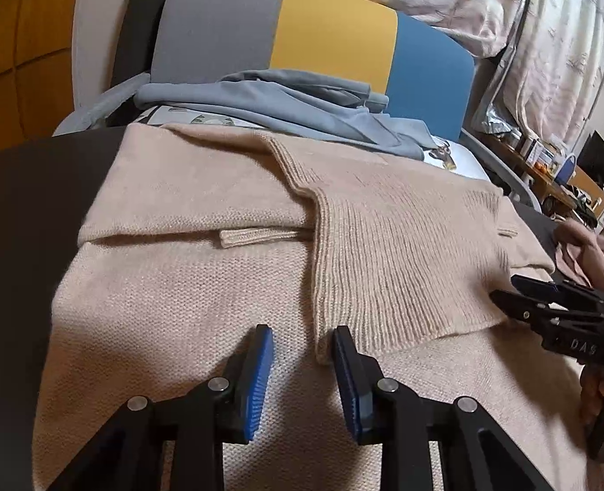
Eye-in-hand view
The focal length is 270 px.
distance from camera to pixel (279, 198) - 17 centimeters.
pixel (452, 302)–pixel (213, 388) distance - 14 centimeters.
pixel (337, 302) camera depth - 13 centimeters.
